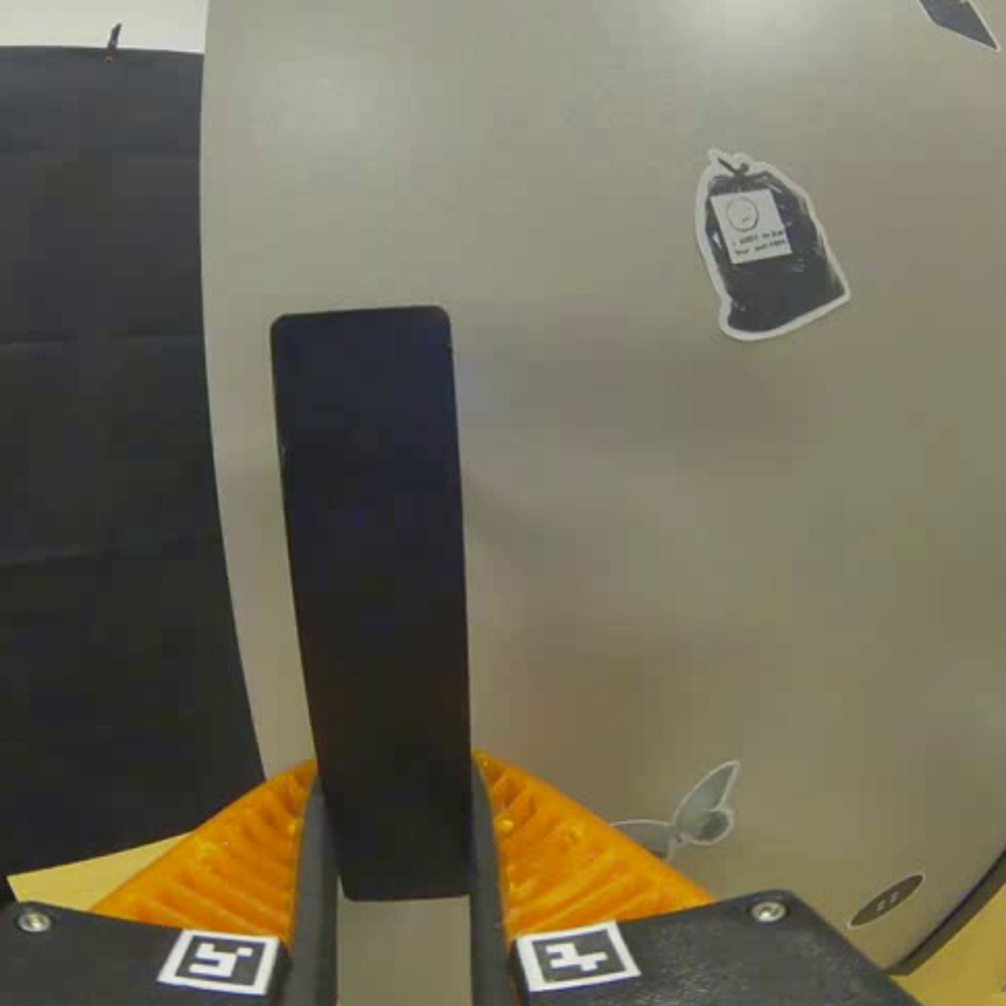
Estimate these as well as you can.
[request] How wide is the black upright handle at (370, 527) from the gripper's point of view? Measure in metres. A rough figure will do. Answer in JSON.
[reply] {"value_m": 0.03}
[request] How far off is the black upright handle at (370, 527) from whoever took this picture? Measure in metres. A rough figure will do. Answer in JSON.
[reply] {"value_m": 0.12}
